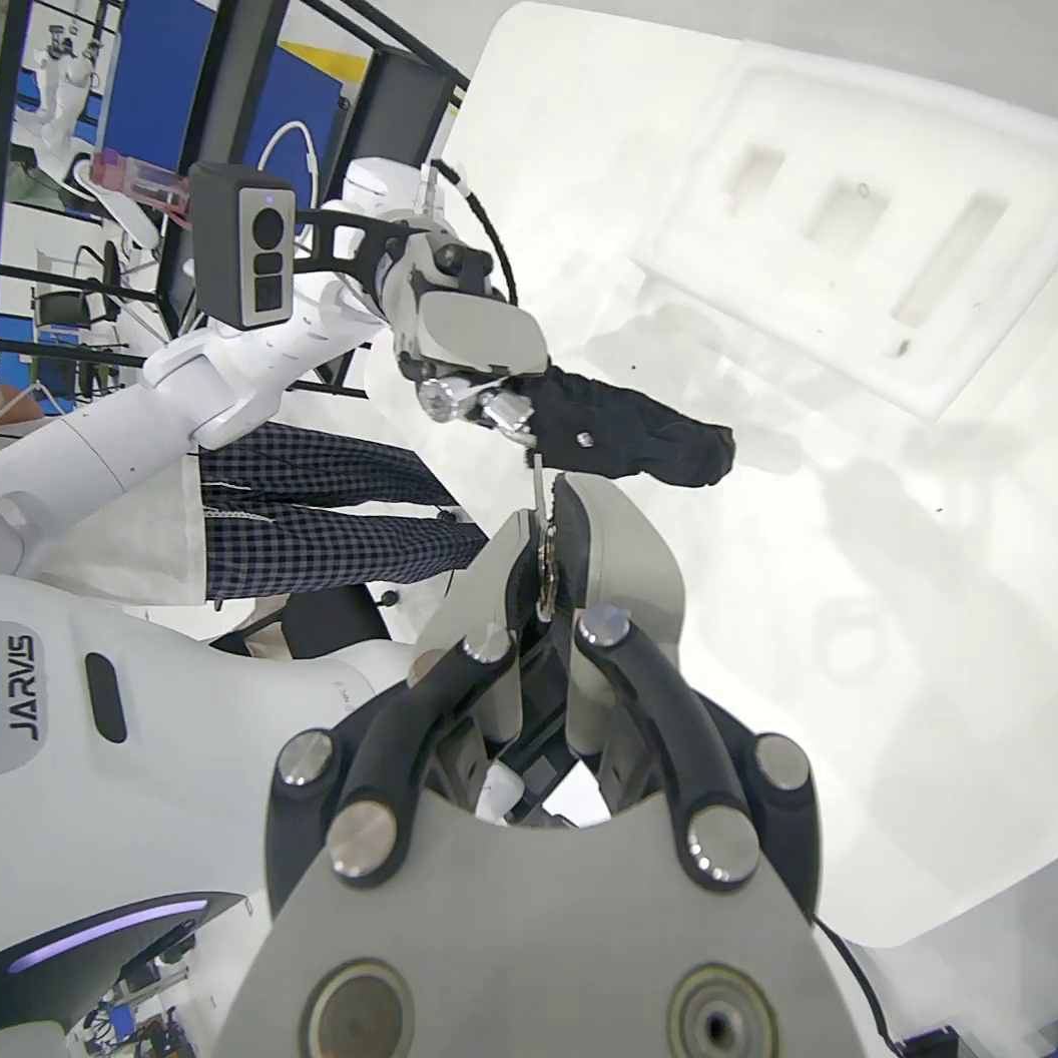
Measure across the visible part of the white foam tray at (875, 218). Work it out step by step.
True size ~ 20.7 cm
Opposite edges: (802, 351), (944, 84)
Size in pixels = sqrt((944 - 802)**2 + (351 - 84)**2) = 302 px
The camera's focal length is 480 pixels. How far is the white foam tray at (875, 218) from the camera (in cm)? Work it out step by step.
Distance from the camera = focal length * true size / size in pixels = 480 * 20.7 / 302 = 32.9 cm
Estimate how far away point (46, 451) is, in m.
0.40
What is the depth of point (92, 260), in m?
2.27
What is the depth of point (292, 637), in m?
1.35
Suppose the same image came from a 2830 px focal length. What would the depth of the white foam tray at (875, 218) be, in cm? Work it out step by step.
Distance from the camera = focal length * true size / size in pixels = 2830 * 20.7 / 302 = 194.0 cm
